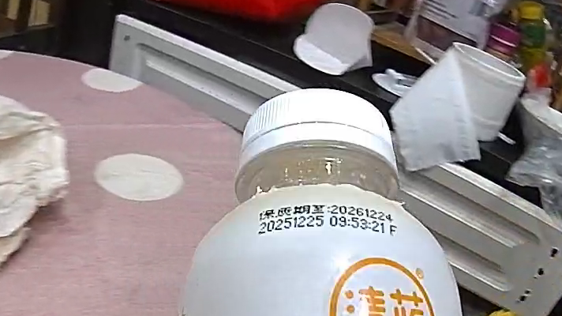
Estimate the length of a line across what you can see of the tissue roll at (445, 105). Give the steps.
Real size ≈ 11.5 cm
Edge pixels: (416, 80), (488, 142)
Size in the image = √((488 − 416)² + (142 − 80)²) = 95 px
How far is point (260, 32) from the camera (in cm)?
65.5
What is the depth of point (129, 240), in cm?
30.4
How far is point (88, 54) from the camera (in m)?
1.18
